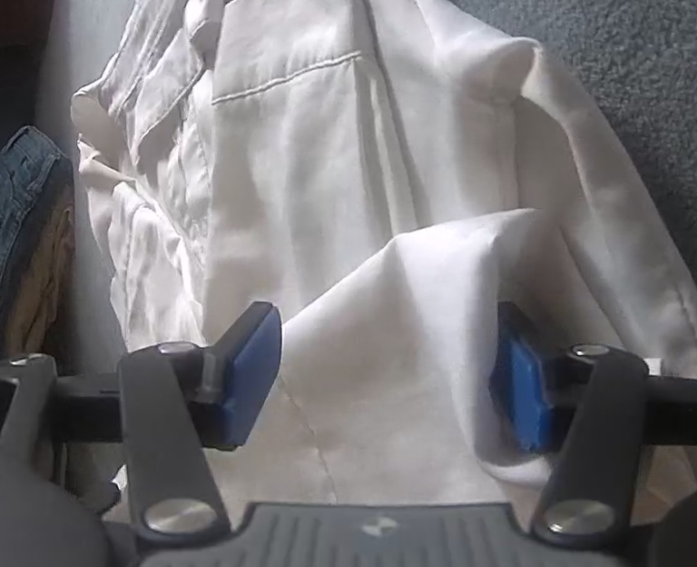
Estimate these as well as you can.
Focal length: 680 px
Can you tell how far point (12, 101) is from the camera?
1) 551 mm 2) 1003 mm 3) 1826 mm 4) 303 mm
2)
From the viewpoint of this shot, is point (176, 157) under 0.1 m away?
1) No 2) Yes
1)
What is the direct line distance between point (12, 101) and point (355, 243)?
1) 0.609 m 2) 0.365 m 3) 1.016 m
3)
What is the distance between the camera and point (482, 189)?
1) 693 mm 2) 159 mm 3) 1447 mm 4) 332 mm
2)
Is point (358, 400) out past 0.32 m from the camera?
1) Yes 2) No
2)
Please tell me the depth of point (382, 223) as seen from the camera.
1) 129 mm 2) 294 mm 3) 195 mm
3)
